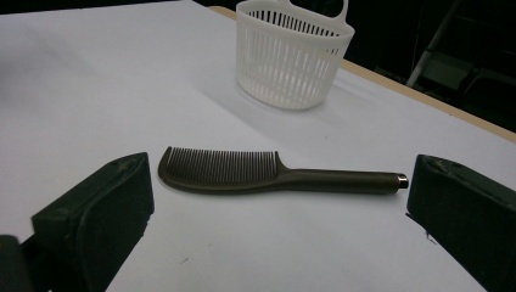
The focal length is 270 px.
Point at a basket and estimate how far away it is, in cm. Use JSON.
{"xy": [292, 40], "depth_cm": 26.1}
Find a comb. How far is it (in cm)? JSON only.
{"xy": [205, 172], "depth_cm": 22.8}
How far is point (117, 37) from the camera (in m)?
0.425
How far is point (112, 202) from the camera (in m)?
0.063
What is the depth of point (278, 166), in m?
0.236
